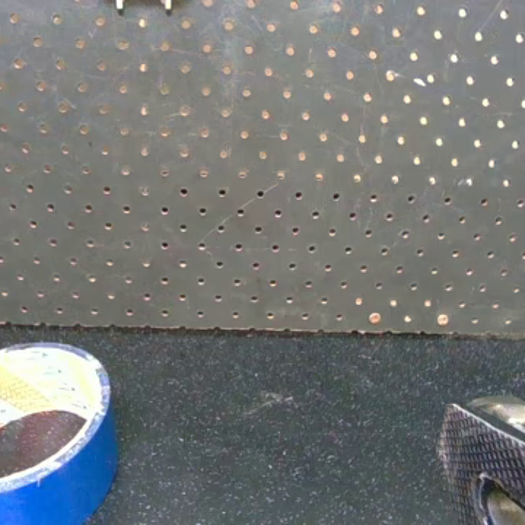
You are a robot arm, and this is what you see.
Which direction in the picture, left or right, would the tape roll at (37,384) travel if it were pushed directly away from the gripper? left
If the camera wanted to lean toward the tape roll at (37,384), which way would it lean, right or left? left
